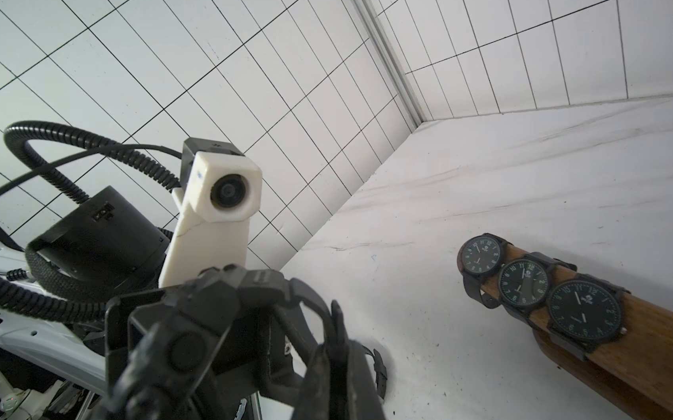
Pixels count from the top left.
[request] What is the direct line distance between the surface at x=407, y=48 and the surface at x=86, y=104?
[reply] Approximately 0.73 metres.
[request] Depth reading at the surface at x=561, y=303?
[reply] Roughly 0.20 metres from the viewpoint.
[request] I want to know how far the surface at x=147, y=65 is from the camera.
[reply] Maybe 0.55 metres.
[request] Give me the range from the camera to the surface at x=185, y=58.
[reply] About 0.58 metres from the camera.
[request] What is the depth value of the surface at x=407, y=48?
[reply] It's about 0.69 metres away.
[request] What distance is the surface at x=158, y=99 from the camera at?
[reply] I'd say 0.57 metres.
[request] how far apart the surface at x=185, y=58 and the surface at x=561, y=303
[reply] Approximately 0.73 metres.
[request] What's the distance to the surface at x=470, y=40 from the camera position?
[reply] Its depth is about 0.55 metres.
